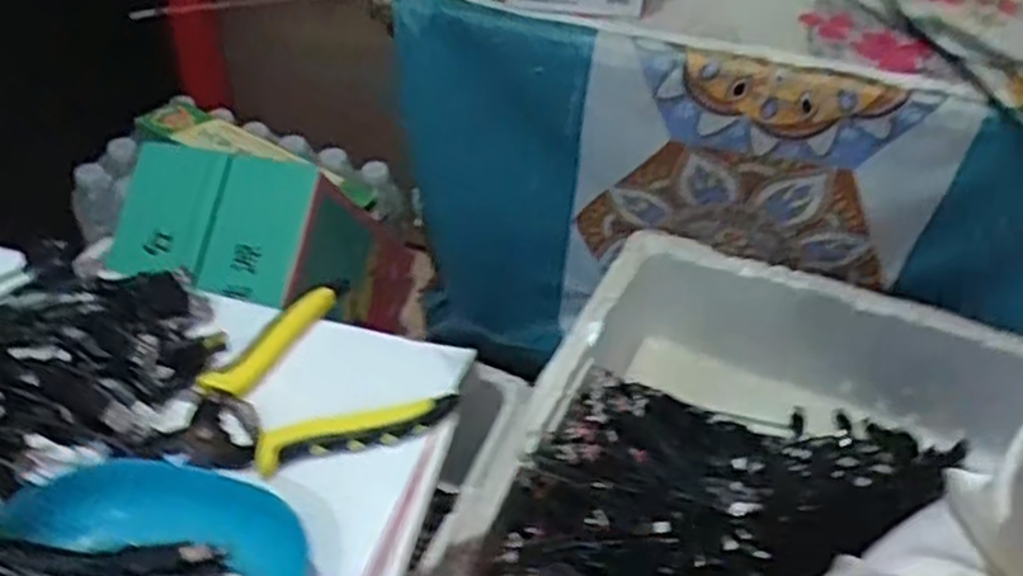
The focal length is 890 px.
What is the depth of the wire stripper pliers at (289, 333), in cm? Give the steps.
Opposite edges: (203, 399), (341, 289)
Actual size across the view ≈ 9.3 cm
Size in pixels = √((341 - 203)² + (399 - 289)²) = 176 px
Distance from the camera = focal length · actual size / size in pixels = 890 · 9.3 / 176 = 47.0 cm
